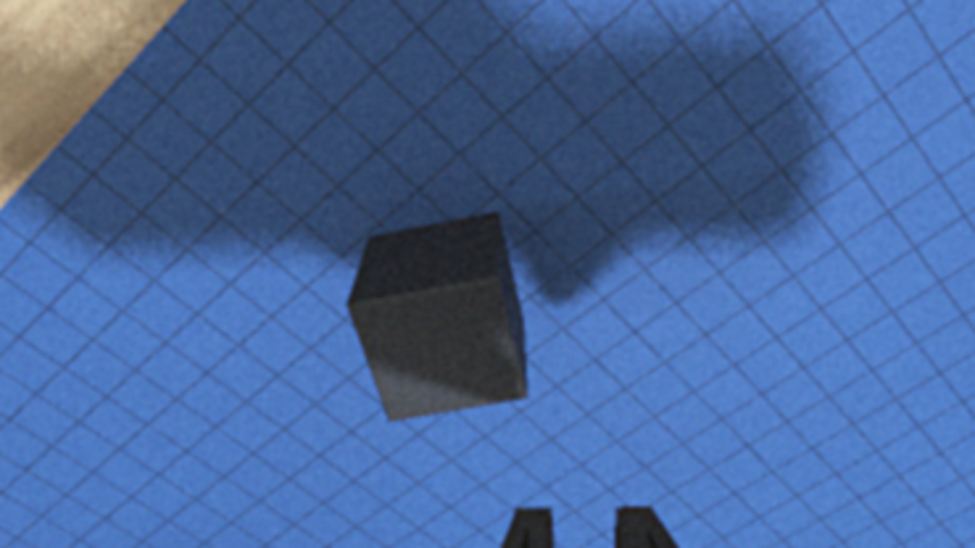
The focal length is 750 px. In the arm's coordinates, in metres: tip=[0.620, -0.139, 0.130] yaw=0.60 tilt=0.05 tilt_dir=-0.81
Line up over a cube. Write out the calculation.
Cube: pixel (441, 317)
Where the gripper would land: (558, 321)
Error right in the picture ~ -0.022 m
Error up in the picture ~ 0.019 m
Picture right, in the arm's axes = (cos(yaw), sin(yaw)) = (cos(0.60), sin(0.60)) = (0.825, 0.565)
Picture up, in the arm's axes = (-sin(yaw), cos(yaw)) = (-0.565, 0.825)
Move = error right * picture right + error up * picture up = -0.022 * (0.825, 0.565) + 0.019 * (-0.565, 0.825) = (-0.029, 0.003) m
Target = tip + move = (0.620, -0.139) + (-0.029, 0.003) = (0.591, -0.136) m
Distance to move = sqrt((-0.029)**2 + 0.003**2) = 0.029 m
Lined up before moving (within 0.02 m)? 0.029 >= 0.02, so no
